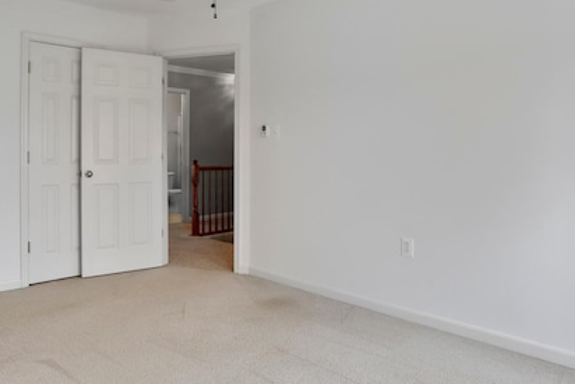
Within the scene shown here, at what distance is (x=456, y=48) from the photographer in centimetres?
288

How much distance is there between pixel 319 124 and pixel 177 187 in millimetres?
4328

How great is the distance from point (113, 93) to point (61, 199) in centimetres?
106

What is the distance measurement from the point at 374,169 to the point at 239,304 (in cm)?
141

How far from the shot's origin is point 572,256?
2550 millimetres

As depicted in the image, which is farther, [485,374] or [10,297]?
[10,297]

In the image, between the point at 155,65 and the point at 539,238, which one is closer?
the point at 539,238

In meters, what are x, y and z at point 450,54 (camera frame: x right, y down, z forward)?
(1.03, -0.88, 2.91)

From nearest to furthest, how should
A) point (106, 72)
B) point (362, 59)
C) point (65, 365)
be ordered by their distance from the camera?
point (65, 365)
point (362, 59)
point (106, 72)

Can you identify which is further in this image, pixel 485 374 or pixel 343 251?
pixel 343 251

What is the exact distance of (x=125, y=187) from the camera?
13.9 feet

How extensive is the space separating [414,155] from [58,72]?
10.0ft

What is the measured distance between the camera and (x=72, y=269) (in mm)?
4041

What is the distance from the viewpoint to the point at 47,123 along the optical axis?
149 inches

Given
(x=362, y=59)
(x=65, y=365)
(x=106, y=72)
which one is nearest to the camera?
(x=65, y=365)

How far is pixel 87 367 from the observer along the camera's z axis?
2.38 meters

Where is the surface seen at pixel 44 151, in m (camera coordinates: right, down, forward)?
(-2.11, -0.36, 3.79)

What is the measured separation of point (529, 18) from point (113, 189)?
11.5 feet

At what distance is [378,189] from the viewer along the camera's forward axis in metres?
3.32

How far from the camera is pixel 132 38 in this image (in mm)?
4337

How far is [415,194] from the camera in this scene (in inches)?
123

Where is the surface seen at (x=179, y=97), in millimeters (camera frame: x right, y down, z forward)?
(-1779, -1551, 7261)

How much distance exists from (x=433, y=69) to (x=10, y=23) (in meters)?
3.31
